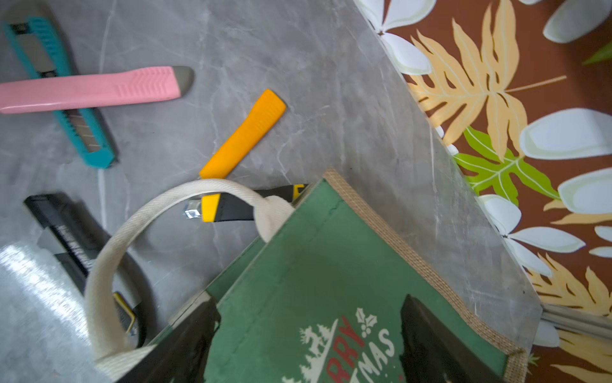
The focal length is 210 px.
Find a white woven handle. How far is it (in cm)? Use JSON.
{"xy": [115, 356], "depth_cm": 12.7}
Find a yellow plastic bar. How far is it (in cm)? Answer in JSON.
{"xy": [266, 112], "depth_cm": 27.5}
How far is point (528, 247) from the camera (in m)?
0.47
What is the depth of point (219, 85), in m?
0.27
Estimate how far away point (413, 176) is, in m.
0.39
